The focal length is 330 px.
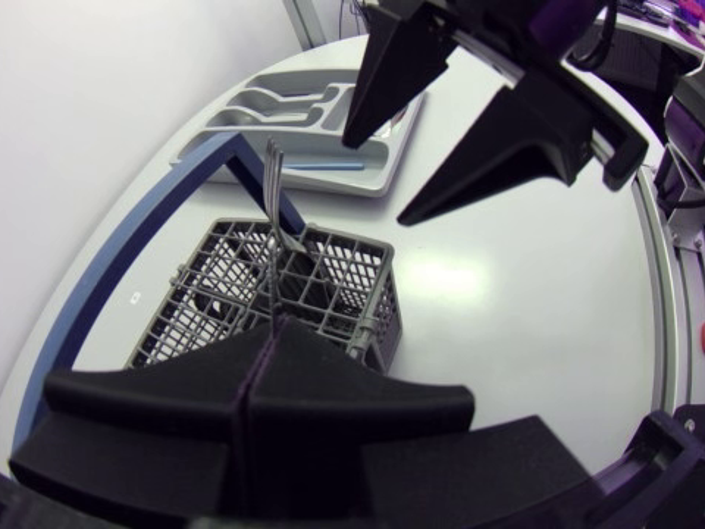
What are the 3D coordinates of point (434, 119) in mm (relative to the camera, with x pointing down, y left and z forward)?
(-209, -127, 450)

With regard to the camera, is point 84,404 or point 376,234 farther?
point 376,234

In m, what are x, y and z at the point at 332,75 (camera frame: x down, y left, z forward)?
(-0.336, 0.025, 0.528)

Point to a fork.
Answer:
[276, 221]

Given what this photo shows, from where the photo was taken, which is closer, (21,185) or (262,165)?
(262,165)

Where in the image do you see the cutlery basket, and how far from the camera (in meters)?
(207, 296), 0.213 meters

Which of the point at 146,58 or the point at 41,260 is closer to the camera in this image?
the point at 41,260

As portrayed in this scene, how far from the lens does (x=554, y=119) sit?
0.092 metres

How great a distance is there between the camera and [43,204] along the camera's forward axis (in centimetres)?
41.0

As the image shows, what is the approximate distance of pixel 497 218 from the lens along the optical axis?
33.5 cm

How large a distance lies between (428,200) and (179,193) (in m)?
0.107

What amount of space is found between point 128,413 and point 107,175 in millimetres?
720

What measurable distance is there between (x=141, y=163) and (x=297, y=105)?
0.388m

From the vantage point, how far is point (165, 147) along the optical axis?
626mm

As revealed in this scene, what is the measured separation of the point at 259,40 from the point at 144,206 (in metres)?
1.047

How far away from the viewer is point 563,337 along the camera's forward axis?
25.1cm

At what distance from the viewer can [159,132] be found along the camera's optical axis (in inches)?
24.98

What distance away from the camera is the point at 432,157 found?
1.334ft

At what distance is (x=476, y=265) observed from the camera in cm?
31.2
